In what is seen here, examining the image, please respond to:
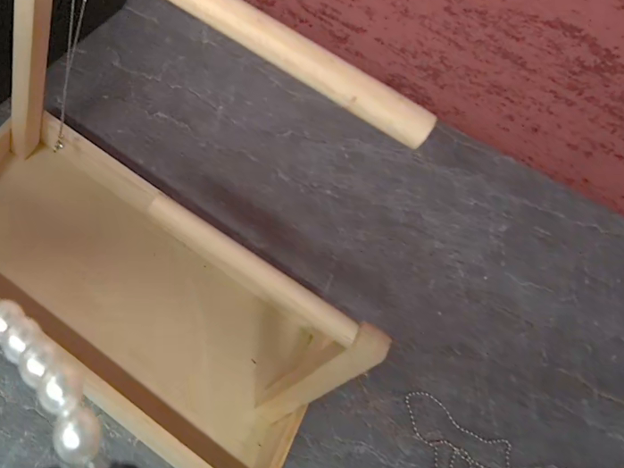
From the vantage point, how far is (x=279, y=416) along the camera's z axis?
1.521 feet

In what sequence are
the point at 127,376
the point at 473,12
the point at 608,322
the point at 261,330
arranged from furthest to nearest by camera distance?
the point at 608,322, the point at 473,12, the point at 261,330, the point at 127,376

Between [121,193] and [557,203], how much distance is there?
43.1 cm

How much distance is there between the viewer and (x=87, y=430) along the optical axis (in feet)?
0.302

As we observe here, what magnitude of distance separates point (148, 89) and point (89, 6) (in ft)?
0.306

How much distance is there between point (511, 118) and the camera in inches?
26.81

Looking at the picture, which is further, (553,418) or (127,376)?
(553,418)

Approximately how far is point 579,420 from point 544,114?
0.250 meters

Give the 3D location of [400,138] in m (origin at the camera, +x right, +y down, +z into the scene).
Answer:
(0.038, -0.044, 0.320)

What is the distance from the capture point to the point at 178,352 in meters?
0.467

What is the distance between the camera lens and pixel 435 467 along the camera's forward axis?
1.729 ft

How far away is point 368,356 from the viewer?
0.367 m

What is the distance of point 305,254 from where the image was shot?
0.558 metres

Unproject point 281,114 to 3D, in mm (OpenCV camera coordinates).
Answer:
(-31, -110, 615)

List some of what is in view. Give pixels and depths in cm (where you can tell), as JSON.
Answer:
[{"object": "pearl necklace", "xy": [38, 367]}, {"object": "jewelry display stand", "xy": [121, 268], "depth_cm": 47.3}, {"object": "thin chain", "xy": [76, 10]}]

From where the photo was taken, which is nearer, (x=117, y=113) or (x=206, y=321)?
(x=206, y=321)

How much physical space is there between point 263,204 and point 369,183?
0.365ft

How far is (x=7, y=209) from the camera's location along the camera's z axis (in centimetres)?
44.5
